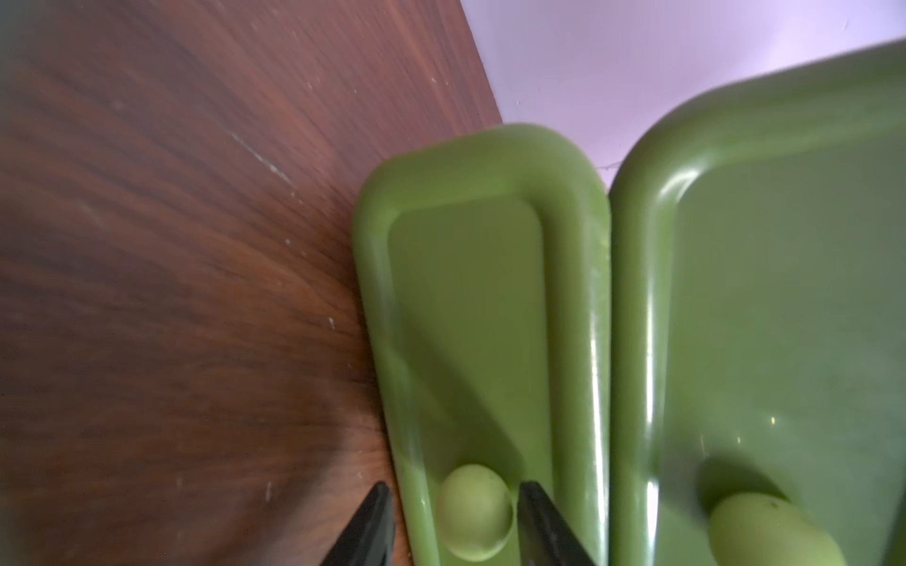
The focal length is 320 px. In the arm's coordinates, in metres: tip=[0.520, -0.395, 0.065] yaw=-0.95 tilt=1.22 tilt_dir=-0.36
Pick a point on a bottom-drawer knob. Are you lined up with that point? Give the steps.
Bottom-drawer knob: pixel (473, 512)
Where the gripper would land if it went straight down: (453, 486)
Gap right in the picture ≈ -0.001 m
Gap up in the picture ≈ -0.005 m
Picture right, in the arm's axes = (cos(yaw), sin(yaw)) = (cos(-0.95), sin(-0.95)) = (0.582, -0.813)
Picture up, in the arm's axes = (-sin(yaw), cos(yaw)) = (0.813, 0.582)
Move = gap right × picture right + gap up × picture up = -0.001 × (0.582, -0.813) + (-0.005) × (0.813, 0.582) = (-0.005, -0.002) m
Goal = tip + move = (0.520, -0.395) + (-0.005, -0.002) = (0.515, -0.397) m
Distance to move = √((-0.005)² + (-0.002)²) = 0.005 m
Lined up (within 0.02 m)? 0.005 < 0.02, so yes
